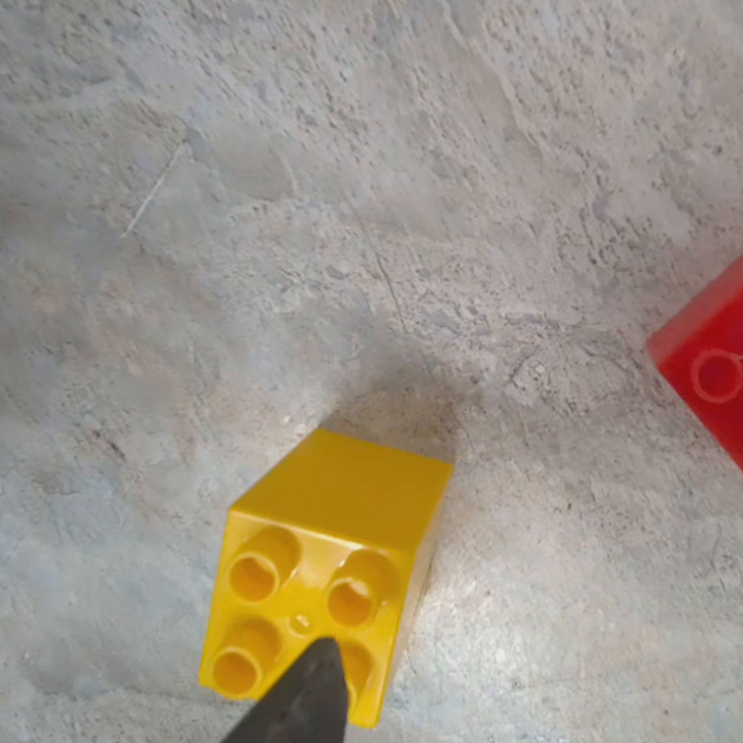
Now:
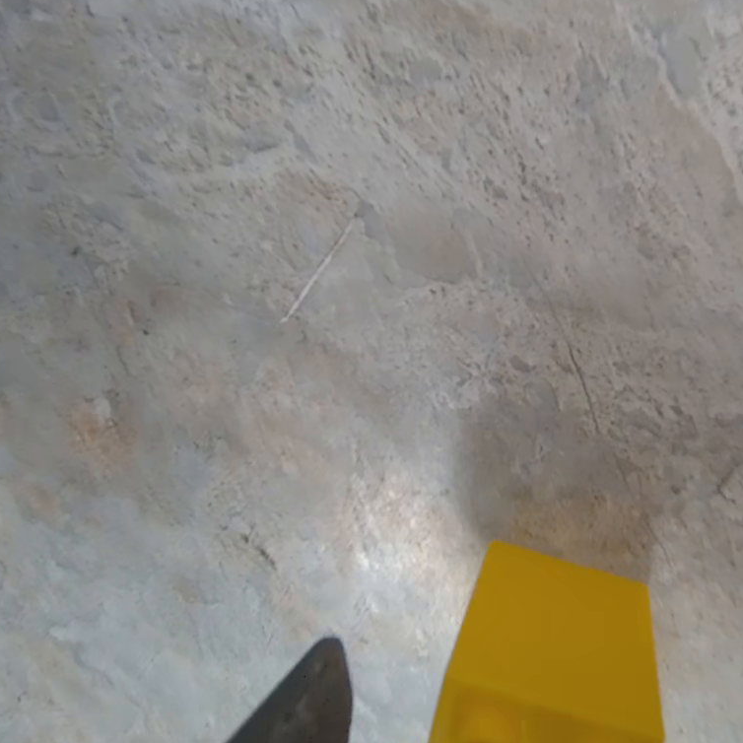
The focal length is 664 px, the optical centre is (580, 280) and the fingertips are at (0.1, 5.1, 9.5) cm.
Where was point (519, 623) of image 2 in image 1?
[316, 481]
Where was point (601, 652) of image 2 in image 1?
[384, 502]
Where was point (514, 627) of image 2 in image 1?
[301, 479]
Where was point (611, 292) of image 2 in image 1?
[411, 207]
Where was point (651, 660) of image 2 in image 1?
[437, 514]
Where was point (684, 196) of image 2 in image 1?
[470, 123]
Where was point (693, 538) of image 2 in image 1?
[491, 422]
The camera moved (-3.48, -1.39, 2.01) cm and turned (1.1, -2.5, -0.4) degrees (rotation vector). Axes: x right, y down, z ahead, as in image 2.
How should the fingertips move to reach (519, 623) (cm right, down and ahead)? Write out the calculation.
In image 1: (316, 481)
Lens distortion: small
Without the rotation = (316, 481) rotated by (-1.1, 2.5, 0.4) degrees = (346, 490)
Disparity in x = 346 − 519 = -173 px
Pixels from centre = 346 − 580 = -234 px
Depth = (focal length × move right − pixels from centre × move ahead) ÷ disparity = (664 × (-3.48) − (-234) × 2.01) ÷ (-173) = (-2310.72 − (-470.34)) ÷ (-173) = -1840.38 ÷ (-173) = 10.6 cm
Right of the camera ≈ -1.0 cm
Down from the camera ≈ 5.1 cm
From the fingertips = (right, down, depth) − fingertips = (-1.0, 5.1, 10.6) − (0.1, 5.1, 9.5) = (-1.1, 0.0, 1.1) cm
Would the fingertips close on that exact spot? maybe
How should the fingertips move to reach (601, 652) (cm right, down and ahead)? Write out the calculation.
In image 1: (384, 502)
Lens distortion: small
Without the rotation = (384, 502) rotated by (-1.1, 2.5, 0.4) degrees = (412, 512)
Disparity in x = 412 − 601 = -189 px
Pixels from centre = 412 − 580 = -168 px
Depth = (focal length × move right − pixels from centre × move ahead) ÷ disparity = (664 × (-3.48) − (-168) × 2.01) ÷ (-189) = (-2310.72 − (-337.68)) ÷ (-189) = -1973.04 ÷ (-189) = 10.4 cm
Right of the camera ≈ 0.3 cm
Down from the camera ≈ 5.4 cm
From the fingertips = (right, down, depth) − fingertips = (0.3, 5.4, 10.4) − (0.1, 5.1, 9.5) = (0.2, 0.3, 0.9) cm
Would the fingertips close on that exact spot? maybe
